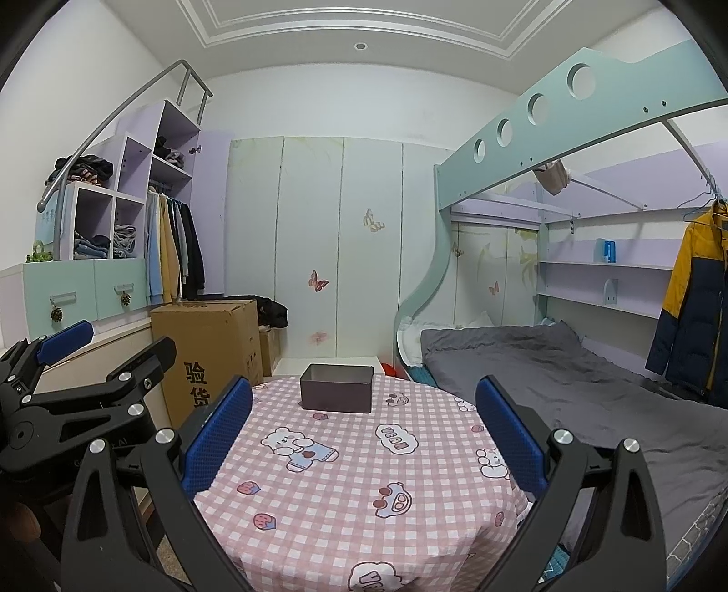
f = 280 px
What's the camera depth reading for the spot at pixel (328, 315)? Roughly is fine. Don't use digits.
One hundred seventy-six centimetres
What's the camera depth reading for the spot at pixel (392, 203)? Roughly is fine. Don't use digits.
One hundred seventy-two centimetres
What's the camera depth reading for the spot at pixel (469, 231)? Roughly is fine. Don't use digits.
One hundred seventy-eight centimetres
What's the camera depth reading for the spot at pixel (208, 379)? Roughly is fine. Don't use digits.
One hundred two centimetres
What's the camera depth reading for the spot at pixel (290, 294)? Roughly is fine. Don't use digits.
One hundred seventy-two centimetres
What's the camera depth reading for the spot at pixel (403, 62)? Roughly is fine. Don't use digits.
One hundred fifty-seven centimetres
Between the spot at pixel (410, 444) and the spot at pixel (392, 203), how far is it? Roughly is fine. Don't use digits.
One hundred fifty-five centimetres
